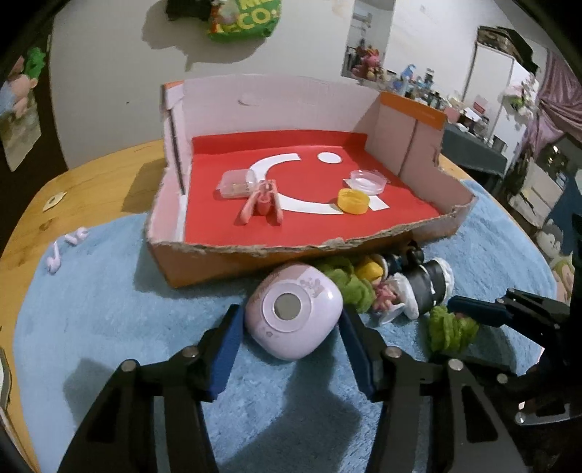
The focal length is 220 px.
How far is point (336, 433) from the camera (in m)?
0.087
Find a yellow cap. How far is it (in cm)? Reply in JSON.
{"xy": [353, 201], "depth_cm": 19.7}
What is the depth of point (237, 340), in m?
0.101
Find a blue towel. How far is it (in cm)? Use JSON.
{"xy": [109, 328], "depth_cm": 10.5}
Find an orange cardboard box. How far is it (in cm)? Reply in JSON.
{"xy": [291, 251], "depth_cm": 11.0}
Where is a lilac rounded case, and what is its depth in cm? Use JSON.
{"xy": [295, 313], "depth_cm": 10.5}
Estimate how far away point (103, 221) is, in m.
0.175
